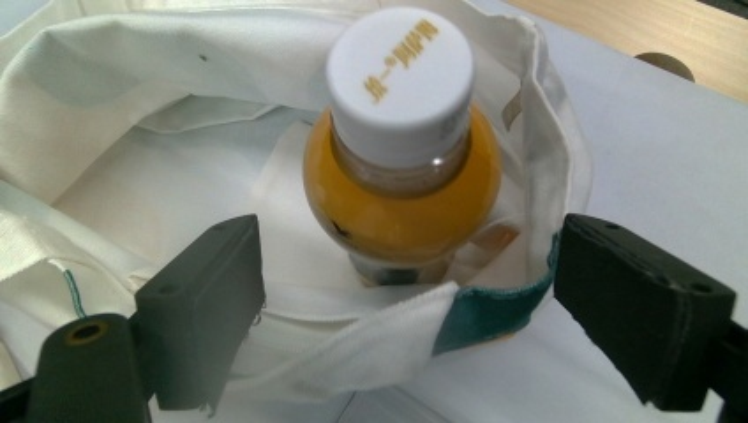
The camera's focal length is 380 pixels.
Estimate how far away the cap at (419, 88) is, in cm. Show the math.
Actual size: about 2.7 cm
Endpoints: (330, 88), (471, 88)
Size in pixels = 471 - 330 = 141 px
Distance = focal length * actual size / size in pixels = 380 * 2.7 / 141 = 7.3 cm
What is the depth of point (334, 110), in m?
0.077
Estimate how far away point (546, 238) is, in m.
0.117
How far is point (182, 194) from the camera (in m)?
0.251
